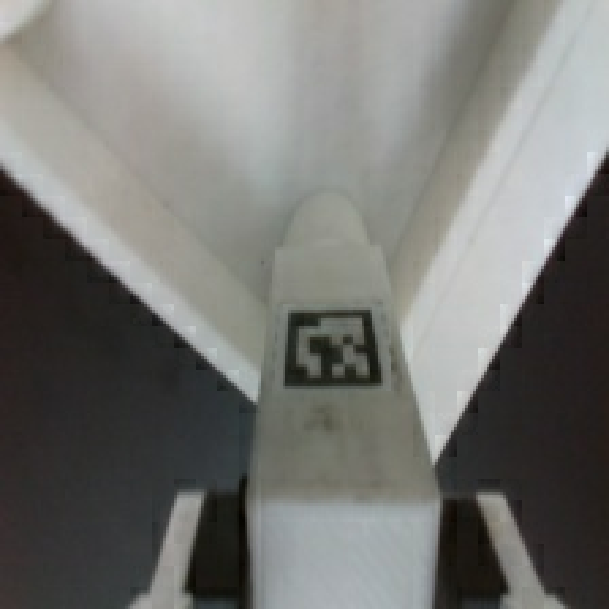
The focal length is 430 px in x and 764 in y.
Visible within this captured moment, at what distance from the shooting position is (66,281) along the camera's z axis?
16.1 cm

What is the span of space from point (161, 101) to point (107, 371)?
67 millimetres

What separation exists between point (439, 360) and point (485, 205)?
30 mm

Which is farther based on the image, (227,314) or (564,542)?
(564,542)

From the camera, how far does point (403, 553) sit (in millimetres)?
68

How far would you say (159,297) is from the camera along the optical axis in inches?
5.12

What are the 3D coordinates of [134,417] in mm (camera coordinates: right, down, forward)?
(-71, 27, 175)

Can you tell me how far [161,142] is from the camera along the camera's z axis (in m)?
0.146

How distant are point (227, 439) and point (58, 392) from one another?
0.222 feet

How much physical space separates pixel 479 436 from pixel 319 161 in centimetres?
9.2

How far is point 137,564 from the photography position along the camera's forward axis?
0.638 ft

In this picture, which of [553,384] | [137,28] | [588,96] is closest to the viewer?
[588,96]

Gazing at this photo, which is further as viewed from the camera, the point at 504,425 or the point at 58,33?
the point at 504,425

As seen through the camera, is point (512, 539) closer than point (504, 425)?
Yes

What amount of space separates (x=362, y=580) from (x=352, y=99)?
9.5 cm

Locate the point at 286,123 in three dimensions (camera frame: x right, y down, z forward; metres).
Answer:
(-0.007, -0.033, 0.144)

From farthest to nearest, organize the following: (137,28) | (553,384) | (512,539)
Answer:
(553,384) → (137,28) → (512,539)

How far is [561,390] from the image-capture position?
0.169m

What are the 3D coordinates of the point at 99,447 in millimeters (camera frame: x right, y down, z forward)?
(-87, 34, 179)

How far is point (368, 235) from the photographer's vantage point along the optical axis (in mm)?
152

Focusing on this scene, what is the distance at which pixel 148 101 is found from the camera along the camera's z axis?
0.142 meters

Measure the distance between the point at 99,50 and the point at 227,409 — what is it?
0.086m

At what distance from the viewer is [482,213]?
123mm
